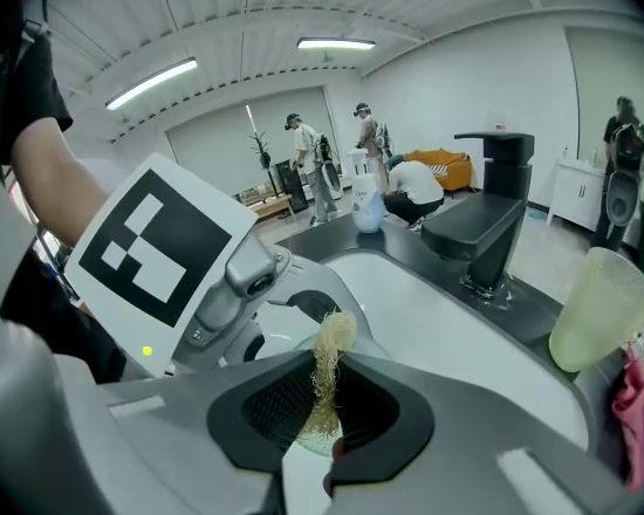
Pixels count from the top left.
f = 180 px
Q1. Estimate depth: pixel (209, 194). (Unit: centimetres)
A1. 8.1 cm

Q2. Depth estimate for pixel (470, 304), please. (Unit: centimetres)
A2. 16.8 cm

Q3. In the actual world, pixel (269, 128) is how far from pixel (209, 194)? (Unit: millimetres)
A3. 4314 mm

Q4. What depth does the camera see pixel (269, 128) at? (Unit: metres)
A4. 3.259 m

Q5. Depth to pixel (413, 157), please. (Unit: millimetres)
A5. 2976 mm

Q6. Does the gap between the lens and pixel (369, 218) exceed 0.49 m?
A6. no

